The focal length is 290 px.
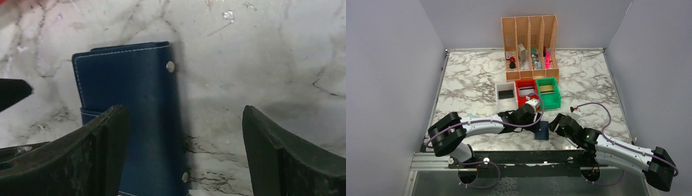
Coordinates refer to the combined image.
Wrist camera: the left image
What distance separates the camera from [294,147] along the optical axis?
0.09 m

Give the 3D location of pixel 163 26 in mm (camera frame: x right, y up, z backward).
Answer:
(-6, 47, -184)

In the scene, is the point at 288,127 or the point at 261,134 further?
the point at 288,127

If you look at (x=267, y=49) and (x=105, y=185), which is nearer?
(x=105, y=185)

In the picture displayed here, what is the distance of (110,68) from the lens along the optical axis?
191mm

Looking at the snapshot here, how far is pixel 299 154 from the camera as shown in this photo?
82mm

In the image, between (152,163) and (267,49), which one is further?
(152,163)

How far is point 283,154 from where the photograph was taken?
3.30 inches

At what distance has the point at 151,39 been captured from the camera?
19.2 cm

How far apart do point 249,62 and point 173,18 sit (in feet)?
0.19

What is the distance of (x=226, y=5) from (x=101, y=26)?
10.0 cm

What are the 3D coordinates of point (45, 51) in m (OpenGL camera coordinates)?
(-0.113, 0.042, -0.258)

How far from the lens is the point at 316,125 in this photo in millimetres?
145

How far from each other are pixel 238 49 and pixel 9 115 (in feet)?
0.86

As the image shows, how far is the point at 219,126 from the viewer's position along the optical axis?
177 mm

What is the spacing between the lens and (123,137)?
0.14 meters

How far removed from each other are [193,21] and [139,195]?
4.80 inches
